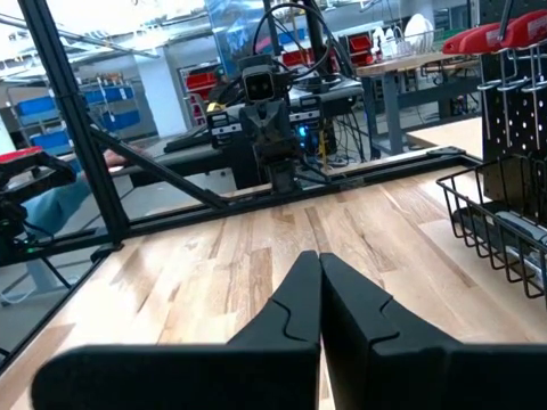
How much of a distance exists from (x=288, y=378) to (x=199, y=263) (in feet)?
1.749

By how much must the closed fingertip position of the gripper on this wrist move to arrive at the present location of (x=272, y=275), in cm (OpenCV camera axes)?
(-1.5, 7.1, 36.3)

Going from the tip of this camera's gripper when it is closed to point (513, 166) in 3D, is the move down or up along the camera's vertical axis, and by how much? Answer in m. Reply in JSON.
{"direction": "up", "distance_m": 0.066}

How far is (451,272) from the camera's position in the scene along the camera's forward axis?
0.391 metres

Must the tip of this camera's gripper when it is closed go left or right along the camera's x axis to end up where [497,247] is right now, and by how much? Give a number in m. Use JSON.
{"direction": "right", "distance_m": 0.227}

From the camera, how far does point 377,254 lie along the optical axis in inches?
18.19

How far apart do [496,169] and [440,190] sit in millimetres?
140

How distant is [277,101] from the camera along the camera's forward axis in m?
0.573

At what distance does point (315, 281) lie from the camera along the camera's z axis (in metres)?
0.082

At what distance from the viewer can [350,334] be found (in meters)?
0.069

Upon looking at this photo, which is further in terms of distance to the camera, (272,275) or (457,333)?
(272,275)

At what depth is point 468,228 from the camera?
0.442m

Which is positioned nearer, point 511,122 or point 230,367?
point 230,367

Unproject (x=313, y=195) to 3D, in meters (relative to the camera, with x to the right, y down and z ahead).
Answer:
(0.081, -0.019, 0.722)

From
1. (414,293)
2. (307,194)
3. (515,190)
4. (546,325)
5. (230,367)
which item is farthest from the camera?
(307,194)

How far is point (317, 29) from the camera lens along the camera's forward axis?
1396 mm

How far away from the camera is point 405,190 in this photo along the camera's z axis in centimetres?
64.4

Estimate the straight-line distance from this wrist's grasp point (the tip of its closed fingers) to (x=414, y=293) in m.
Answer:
0.304

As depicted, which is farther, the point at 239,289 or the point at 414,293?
the point at 239,289

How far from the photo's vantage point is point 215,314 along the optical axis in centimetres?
41.8

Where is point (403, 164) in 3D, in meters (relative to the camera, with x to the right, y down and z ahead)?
(0.276, -0.085, 0.763)

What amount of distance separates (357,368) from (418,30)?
2.837m

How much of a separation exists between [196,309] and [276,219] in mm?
254

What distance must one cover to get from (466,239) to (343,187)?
0.313 metres

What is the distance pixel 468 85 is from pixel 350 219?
9.426 feet

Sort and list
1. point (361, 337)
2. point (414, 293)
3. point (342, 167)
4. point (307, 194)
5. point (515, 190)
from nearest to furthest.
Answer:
point (361, 337)
point (414, 293)
point (515, 190)
point (307, 194)
point (342, 167)

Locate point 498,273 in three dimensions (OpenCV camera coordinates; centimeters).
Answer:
(23.5, 7.2, 37.2)
